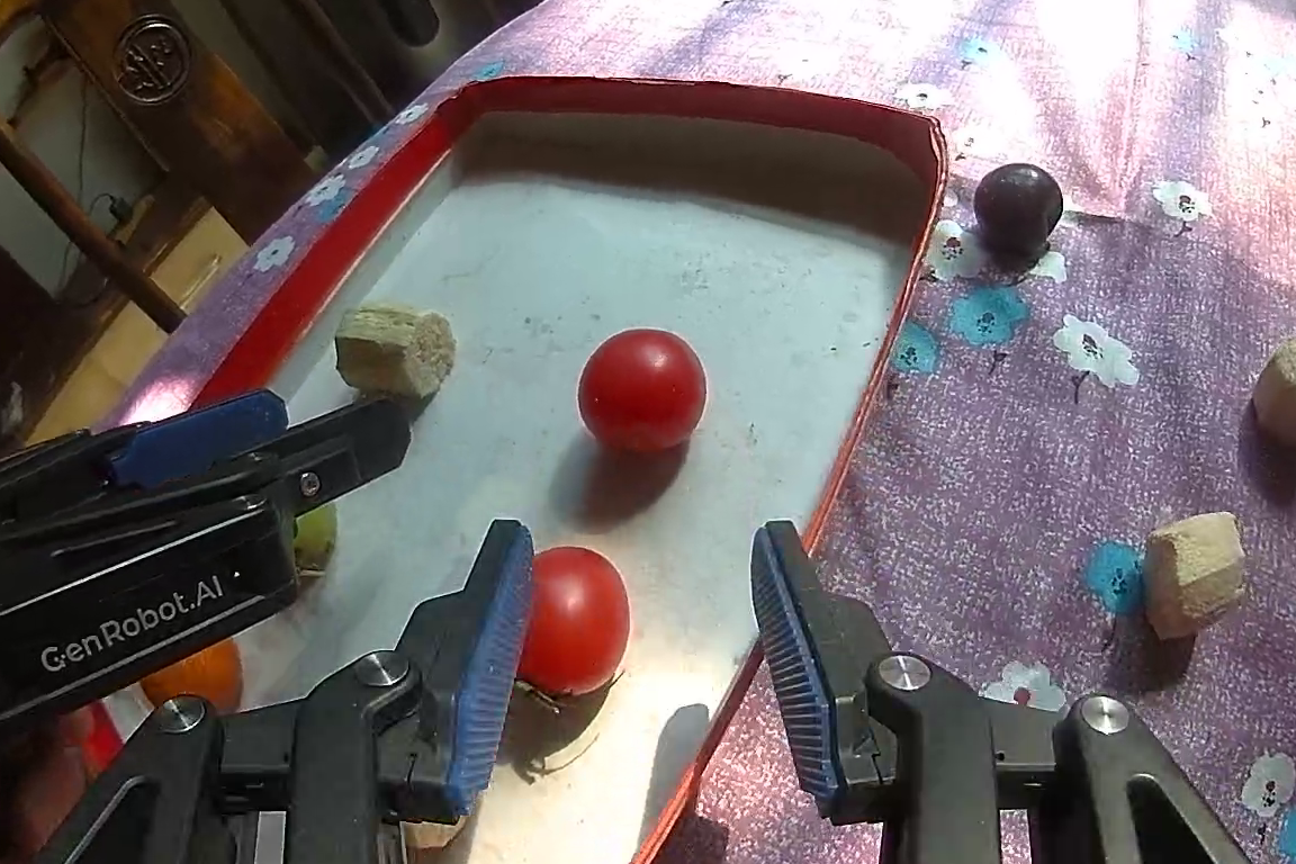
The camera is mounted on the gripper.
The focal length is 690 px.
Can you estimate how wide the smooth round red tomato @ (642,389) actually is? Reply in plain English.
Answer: The smooth round red tomato @ (642,389) is approximately 3.1 cm in width.
